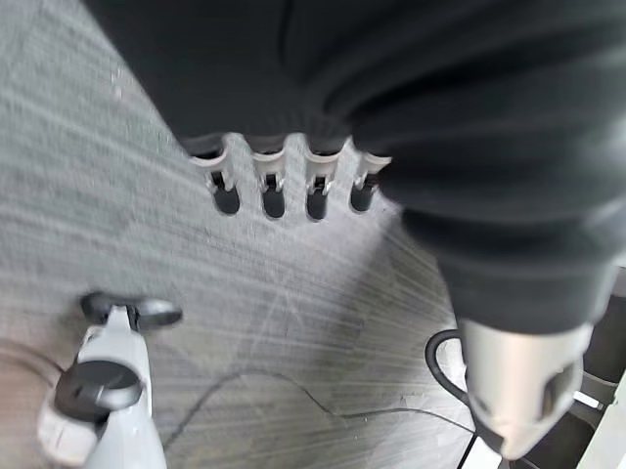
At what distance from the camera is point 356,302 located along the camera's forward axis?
1.214 meters

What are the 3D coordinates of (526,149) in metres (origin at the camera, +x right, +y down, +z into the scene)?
(0.033, -0.016, 0.048)

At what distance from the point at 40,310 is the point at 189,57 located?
0.738 m

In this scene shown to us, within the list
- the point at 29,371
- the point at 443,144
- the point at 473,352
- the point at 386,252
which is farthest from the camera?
the point at 386,252

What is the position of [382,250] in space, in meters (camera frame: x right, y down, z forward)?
(0.253, -0.006, 1.178)

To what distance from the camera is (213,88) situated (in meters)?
0.069

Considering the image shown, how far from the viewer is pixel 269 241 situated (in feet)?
2.738

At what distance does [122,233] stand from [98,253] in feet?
0.194

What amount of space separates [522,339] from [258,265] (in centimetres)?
80.7

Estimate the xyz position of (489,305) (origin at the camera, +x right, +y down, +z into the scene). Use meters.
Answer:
(0.038, 0.012, 0.067)

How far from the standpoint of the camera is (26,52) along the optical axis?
0.440 meters

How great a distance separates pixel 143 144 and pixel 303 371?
0.946 metres

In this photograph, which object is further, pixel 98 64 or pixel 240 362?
pixel 240 362

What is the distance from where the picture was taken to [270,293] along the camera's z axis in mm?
915

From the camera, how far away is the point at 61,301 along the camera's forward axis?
0.597 m

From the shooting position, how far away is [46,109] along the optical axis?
480mm

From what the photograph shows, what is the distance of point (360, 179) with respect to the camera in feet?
0.453

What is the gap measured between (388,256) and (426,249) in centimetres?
117.2

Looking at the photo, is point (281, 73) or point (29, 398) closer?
point (281, 73)

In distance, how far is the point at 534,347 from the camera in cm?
6.8

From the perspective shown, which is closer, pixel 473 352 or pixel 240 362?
pixel 473 352

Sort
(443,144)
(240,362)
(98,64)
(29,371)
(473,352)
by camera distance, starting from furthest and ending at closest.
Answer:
(240,362), (29,371), (98,64), (473,352), (443,144)
